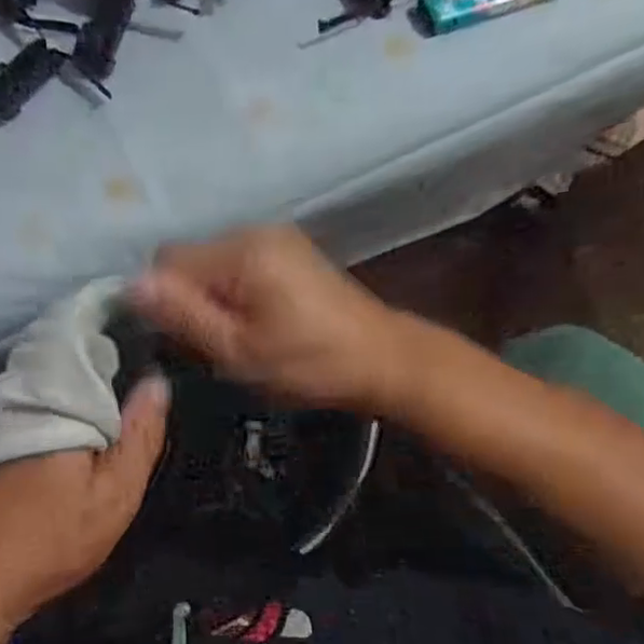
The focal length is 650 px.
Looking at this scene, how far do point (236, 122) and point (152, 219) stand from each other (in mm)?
71

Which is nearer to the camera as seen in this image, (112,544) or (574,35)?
(112,544)

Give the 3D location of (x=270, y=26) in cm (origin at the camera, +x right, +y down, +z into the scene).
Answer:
(-3.2, -16.5, 36.9)

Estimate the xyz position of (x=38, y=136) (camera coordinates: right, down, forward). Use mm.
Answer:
(-153, -99, 334)

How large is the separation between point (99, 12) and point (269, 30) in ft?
0.306

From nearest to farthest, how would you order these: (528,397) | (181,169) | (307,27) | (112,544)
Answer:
(112,544) < (528,397) < (181,169) < (307,27)

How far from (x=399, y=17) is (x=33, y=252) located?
23.8 centimetres

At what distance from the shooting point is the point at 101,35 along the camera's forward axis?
346 millimetres

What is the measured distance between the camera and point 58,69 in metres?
0.339

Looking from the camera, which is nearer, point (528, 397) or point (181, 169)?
point (528, 397)

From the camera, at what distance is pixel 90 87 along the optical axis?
1.117ft

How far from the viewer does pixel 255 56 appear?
1.189ft

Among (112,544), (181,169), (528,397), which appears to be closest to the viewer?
(112,544)

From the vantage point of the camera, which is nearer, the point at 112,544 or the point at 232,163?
the point at 112,544

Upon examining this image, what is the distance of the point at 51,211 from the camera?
1.063ft

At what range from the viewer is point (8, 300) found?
30.8cm

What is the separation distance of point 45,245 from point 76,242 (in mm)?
16

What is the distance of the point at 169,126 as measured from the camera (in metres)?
0.341

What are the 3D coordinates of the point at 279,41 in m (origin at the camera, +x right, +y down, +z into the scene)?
(-0.026, -0.155, 0.366)

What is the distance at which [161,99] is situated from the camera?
1.132ft

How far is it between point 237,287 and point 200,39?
182 mm

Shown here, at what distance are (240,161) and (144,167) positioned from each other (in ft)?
0.164

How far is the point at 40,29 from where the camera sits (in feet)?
1.122
